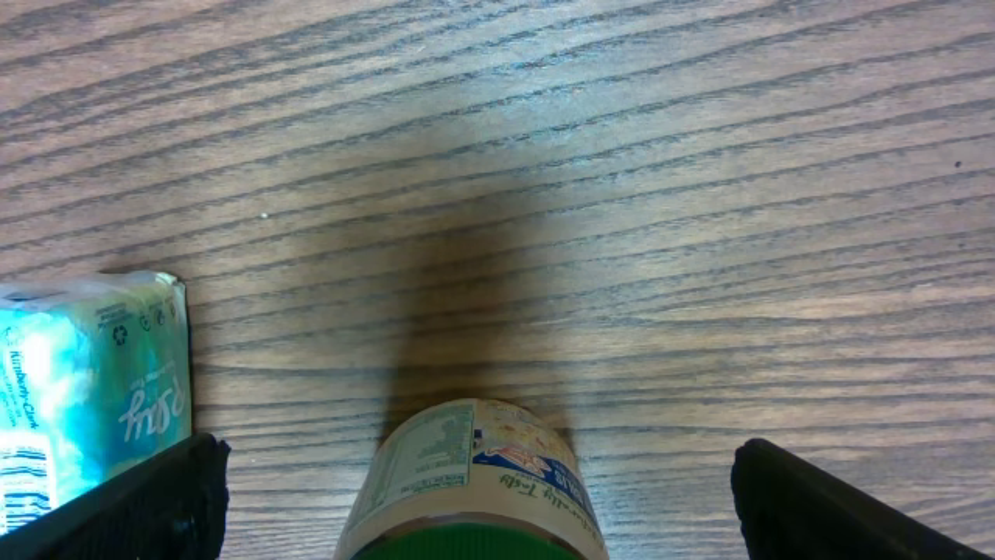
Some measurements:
Q1. To grab the teal packet near (95, 343) from the side while staying clear of the jar near (474, 492), approach from its right or left side, camera's view?
A: right
B: left
A1. B

Q2. Coming at the teal packet near (95, 343) from the side nearest the gripper: is that from the right or left in the image?
A: right
B: left
A2. A

